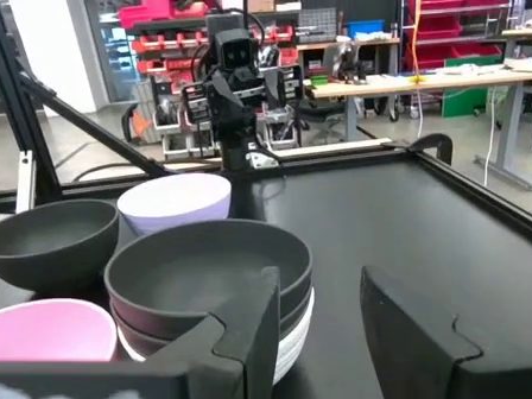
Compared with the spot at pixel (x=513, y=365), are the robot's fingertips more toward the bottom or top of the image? top
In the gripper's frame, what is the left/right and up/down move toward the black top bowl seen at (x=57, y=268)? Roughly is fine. 10 inches left / 5 inches down
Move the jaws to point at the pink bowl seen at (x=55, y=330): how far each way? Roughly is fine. 8 inches left / 6 inches down
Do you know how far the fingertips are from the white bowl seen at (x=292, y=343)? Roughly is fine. 7 inches
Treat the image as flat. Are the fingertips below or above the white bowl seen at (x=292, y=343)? above
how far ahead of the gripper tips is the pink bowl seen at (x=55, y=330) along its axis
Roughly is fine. 7 inches
